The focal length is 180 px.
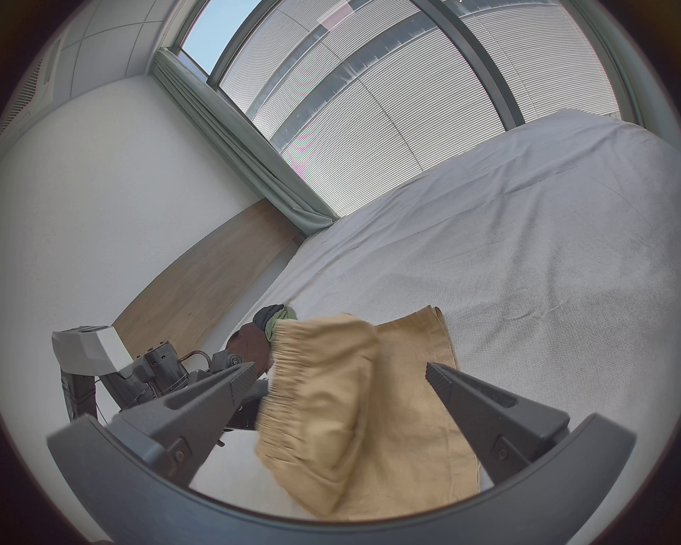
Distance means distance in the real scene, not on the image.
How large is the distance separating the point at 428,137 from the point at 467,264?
1012 millimetres

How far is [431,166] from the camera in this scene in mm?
942

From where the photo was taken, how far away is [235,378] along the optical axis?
69mm

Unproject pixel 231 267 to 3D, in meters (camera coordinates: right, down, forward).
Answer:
(-0.633, -0.033, 0.990)

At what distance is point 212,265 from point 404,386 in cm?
108.4

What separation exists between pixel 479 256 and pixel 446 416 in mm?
238

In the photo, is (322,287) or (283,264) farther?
(283,264)

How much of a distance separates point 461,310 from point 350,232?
660 millimetres

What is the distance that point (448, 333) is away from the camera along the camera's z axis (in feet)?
0.675

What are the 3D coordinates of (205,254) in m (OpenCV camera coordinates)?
(-0.760, -0.108, 0.899)

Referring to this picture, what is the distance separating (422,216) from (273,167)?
108.5 centimetres

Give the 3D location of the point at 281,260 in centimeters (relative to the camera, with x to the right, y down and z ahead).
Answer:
(-40.7, -9.3, 126.8)

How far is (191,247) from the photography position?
0.870 meters

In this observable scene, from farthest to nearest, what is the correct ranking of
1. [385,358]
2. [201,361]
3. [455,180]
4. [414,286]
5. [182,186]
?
[182,186] > [201,361] > [455,180] > [414,286] > [385,358]

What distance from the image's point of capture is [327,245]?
892 millimetres

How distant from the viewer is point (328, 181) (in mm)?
1182

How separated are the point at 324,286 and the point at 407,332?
1.169ft

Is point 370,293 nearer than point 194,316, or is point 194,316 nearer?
point 370,293

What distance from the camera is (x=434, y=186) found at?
0.620 m

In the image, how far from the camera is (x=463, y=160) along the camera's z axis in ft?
2.086

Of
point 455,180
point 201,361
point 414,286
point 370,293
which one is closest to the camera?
point 414,286

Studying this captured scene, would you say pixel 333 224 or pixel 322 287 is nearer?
pixel 322 287

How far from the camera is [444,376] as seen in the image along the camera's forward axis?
7.0 cm
